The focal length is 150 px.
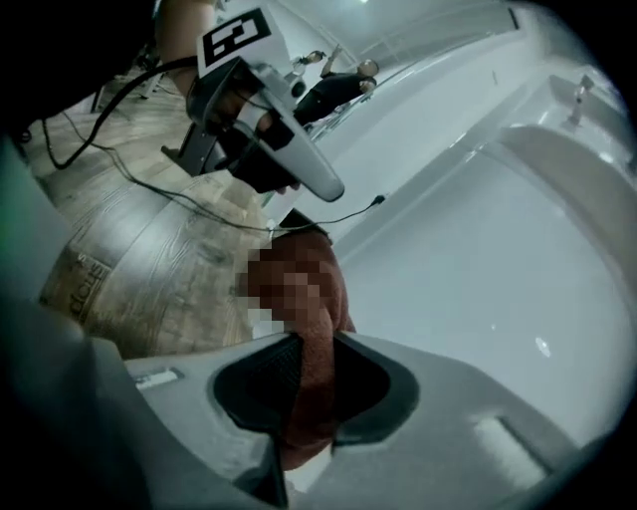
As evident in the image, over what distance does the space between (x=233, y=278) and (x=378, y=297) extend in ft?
1.354

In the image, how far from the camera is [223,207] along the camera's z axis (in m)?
0.429

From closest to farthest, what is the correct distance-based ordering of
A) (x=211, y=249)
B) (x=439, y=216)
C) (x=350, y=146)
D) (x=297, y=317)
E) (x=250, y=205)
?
(x=297, y=317), (x=211, y=249), (x=439, y=216), (x=350, y=146), (x=250, y=205)

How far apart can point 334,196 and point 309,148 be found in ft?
0.156

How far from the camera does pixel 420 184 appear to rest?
0.457 m

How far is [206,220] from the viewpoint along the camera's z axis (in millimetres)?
344

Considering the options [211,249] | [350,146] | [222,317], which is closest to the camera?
[222,317]

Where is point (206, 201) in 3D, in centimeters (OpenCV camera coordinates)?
(-34.5, -17.1, 38.2)

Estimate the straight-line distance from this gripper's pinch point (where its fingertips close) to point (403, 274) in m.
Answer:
0.404

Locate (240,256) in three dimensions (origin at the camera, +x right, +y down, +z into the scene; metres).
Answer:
(-0.206, -0.002, 0.367)

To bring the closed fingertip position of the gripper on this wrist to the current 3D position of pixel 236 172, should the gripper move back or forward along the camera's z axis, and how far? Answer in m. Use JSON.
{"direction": "forward", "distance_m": 0.045}

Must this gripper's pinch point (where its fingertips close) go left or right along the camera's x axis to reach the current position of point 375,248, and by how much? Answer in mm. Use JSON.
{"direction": "right", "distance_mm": 211}

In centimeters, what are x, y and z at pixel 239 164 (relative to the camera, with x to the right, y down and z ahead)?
(-9.1, -10.6, 14.4)

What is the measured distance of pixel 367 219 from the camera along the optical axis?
1.764 ft

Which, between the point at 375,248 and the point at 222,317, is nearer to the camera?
the point at 222,317

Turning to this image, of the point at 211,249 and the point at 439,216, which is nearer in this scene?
the point at 211,249

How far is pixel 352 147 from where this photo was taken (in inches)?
18.91

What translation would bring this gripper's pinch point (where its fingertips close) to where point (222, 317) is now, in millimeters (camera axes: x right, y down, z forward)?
(-171, 58, 132)

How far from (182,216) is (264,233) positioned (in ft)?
0.868

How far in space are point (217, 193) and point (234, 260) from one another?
291 millimetres

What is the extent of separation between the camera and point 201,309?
0.716 feet

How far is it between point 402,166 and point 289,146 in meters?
0.602

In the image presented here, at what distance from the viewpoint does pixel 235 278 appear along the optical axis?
31.5 cm

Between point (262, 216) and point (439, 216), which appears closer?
point (439, 216)

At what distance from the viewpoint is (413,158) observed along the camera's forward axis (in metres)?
0.481

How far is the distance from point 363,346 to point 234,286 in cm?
30.7

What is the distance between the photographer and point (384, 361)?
61 millimetres
